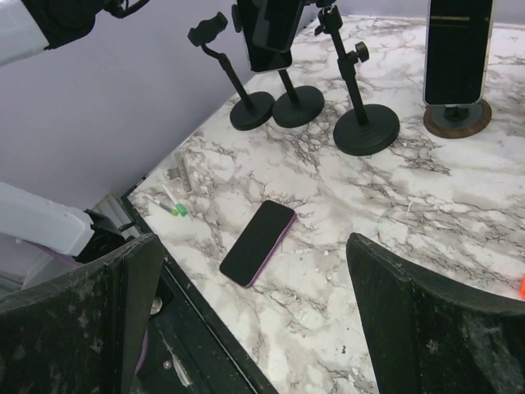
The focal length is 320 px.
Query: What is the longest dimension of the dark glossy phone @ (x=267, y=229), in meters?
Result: Approximately 0.15 m.
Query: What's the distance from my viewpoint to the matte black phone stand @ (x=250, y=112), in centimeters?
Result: Approximately 72 cm.
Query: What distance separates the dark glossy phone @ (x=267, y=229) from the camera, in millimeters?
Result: Approximately 527 mm.
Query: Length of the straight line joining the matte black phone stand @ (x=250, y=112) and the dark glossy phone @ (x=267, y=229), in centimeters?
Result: Approximately 31 cm.
